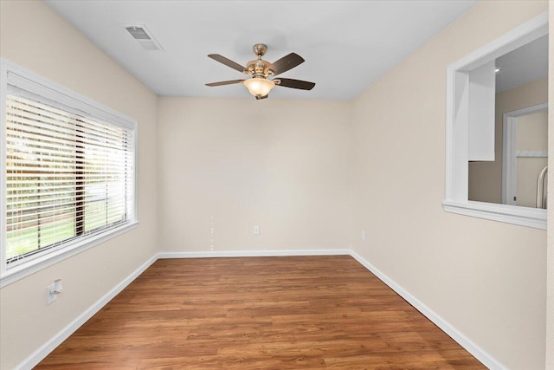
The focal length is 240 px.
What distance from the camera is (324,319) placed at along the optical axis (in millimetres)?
2182

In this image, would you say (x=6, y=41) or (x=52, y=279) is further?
(x=52, y=279)

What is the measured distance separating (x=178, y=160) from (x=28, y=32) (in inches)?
89.8

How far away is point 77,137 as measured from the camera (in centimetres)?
215

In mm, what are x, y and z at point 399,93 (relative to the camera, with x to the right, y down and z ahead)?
(1360, -1019, 2689)

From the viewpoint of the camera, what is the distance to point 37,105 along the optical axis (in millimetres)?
1731

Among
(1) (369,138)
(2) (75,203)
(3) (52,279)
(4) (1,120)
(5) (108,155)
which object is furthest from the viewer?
(1) (369,138)

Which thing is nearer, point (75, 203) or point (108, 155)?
point (75, 203)

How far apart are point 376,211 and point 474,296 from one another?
5.04ft

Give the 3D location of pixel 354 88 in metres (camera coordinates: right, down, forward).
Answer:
(1.11, -1.37, 3.46)

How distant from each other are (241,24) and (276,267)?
288 cm

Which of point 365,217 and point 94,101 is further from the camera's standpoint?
point 365,217

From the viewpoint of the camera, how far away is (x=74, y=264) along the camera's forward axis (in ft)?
6.64

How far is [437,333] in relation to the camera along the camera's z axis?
2.01 m

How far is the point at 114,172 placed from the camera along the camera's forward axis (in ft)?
9.00

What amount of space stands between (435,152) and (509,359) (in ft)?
5.01

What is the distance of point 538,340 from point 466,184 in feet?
3.58

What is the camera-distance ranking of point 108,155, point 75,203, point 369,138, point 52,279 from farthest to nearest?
point 369,138
point 108,155
point 75,203
point 52,279

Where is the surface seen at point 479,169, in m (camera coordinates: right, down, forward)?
(2.76, -0.21, 3.31)

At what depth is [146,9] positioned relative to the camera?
1.81 m

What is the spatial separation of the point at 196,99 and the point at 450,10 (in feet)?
10.7

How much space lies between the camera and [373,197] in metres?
3.31

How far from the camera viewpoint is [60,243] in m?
1.95
